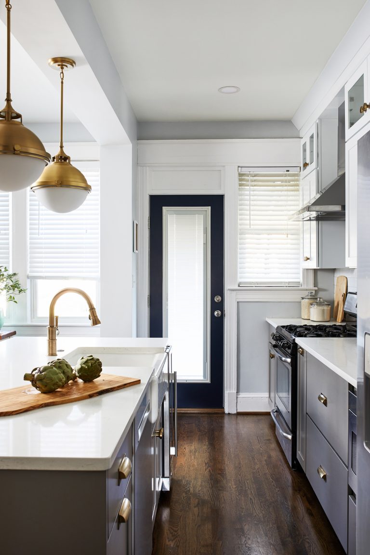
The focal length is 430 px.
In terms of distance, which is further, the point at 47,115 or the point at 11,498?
the point at 47,115

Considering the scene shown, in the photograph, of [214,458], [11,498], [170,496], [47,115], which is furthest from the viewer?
[47,115]

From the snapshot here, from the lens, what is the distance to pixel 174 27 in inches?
96.3

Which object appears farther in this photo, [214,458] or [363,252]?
[214,458]

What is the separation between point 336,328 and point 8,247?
306 cm

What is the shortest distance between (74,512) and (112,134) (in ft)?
9.56

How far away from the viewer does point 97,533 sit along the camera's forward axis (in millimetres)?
1002

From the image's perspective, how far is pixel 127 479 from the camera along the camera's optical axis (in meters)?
1.33

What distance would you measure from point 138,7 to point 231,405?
3232mm

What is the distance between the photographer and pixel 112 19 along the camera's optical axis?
7.77ft

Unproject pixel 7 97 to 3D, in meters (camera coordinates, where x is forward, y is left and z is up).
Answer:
(1.46, 0.60, 0.61)

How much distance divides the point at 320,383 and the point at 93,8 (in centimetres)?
232

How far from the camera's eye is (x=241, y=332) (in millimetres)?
4059

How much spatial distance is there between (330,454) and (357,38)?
2.23 meters

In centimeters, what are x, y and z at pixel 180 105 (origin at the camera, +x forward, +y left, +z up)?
(366, 4, 146)

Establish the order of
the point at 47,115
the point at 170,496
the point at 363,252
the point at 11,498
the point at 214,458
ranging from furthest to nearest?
the point at 47,115, the point at 214,458, the point at 170,496, the point at 363,252, the point at 11,498

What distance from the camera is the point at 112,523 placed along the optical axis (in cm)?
109

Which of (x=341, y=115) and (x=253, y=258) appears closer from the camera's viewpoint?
(x=341, y=115)

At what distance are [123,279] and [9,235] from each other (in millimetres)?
1354

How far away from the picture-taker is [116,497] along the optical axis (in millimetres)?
1157

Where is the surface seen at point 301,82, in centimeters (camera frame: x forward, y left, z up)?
(319, -86, 145)

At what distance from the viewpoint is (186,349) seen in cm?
411

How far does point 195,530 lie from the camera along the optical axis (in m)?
2.21
